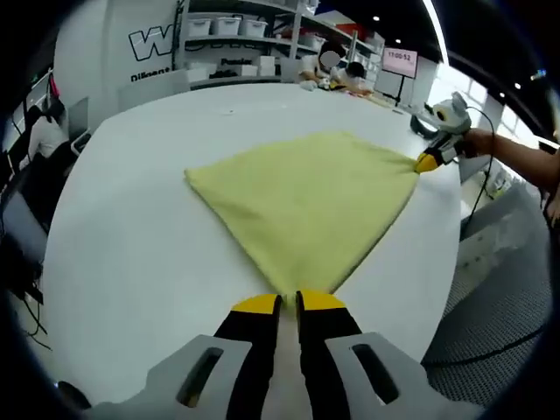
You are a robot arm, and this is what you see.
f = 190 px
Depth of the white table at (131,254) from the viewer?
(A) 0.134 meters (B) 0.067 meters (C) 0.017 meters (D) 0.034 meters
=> (A)
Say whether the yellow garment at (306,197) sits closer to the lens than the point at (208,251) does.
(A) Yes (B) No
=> (B)
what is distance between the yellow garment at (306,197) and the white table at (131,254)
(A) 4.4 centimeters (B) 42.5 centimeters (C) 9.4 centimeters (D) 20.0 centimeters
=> (D)
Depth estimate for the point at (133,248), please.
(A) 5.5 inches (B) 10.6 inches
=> (A)
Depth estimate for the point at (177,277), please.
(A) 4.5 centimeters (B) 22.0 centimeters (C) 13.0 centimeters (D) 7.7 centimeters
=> (C)
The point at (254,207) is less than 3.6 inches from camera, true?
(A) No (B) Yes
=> (A)
